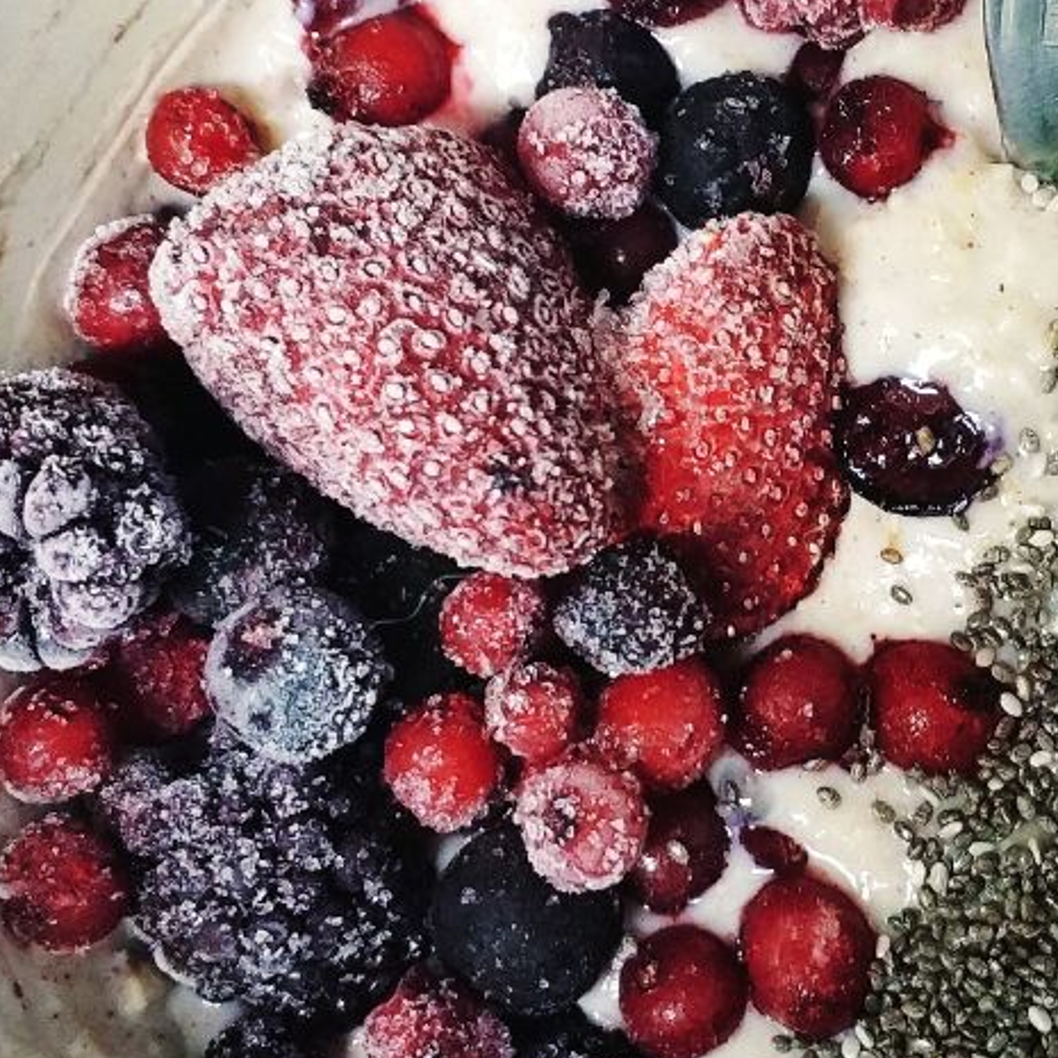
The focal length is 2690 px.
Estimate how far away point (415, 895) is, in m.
0.188
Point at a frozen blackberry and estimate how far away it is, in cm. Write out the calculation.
Location: (269, 877)
Edges: (110, 779), (408, 963)
Span in the image = sqrt((408 - 110)^2 + (963 - 779)^2) = 350 px
Actual span: about 2.4 cm
Depth = focal length * actual span / span in the image = 2690 * 2.4 / 350 = 18.4 cm
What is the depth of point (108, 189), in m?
0.186
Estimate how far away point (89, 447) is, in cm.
17.3
